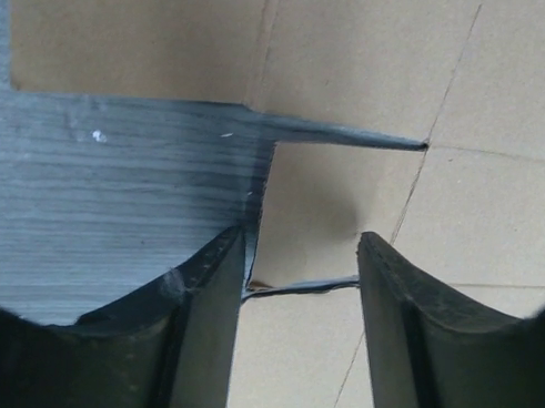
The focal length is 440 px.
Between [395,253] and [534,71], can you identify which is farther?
[534,71]

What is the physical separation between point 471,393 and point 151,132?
4.18 inches

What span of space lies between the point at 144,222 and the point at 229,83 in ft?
0.173

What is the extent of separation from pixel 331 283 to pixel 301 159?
5.7 centimetres

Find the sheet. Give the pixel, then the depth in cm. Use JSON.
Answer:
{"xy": [503, 49], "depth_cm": 13.5}

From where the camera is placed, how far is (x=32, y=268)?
14.5 centimetres

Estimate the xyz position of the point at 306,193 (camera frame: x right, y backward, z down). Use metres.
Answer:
(0.012, -0.149, -0.004)

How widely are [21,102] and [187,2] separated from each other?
52mm

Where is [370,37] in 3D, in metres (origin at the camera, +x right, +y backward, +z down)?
(0.029, -0.126, -0.050)

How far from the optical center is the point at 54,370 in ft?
0.156

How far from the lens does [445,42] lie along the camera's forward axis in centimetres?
13.1

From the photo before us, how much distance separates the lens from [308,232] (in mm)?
158

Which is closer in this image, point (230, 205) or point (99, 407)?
point (99, 407)

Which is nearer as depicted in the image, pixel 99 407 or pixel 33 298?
pixel 99 407

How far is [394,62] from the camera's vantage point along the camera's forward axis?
0.131 m

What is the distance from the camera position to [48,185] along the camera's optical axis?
132 mm

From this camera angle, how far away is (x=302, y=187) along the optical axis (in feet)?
0.486

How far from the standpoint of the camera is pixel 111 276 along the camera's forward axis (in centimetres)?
15.2
